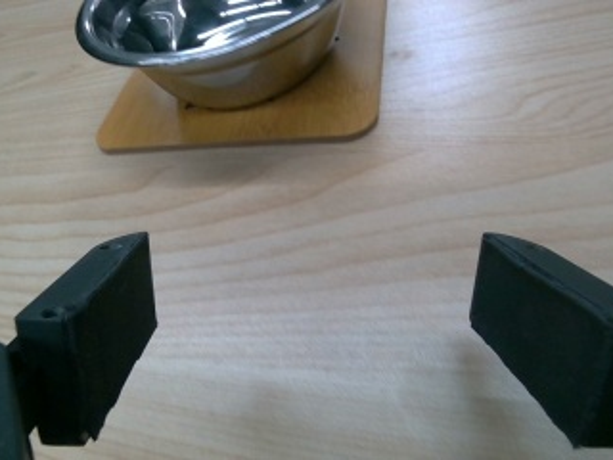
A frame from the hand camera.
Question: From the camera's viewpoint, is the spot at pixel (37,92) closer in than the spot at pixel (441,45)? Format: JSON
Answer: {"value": false}

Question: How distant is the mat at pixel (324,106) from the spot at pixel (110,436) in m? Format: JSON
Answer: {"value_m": 0.148}

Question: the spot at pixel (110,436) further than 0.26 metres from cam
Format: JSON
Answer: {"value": false}

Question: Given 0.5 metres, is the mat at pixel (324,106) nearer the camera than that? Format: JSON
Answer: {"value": true}

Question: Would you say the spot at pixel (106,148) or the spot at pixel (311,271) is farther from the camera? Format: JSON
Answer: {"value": "spot at pixel (106,148)"}

